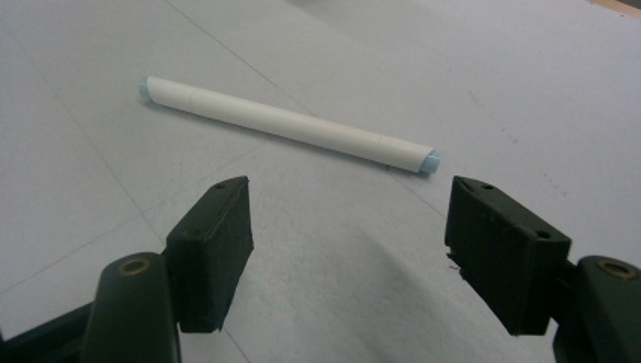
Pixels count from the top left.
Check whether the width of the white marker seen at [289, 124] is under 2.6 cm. yes
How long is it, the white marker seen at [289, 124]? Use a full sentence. The real-world length of the white marker seen at [289, 124] comes to approximately 14.6 cm.
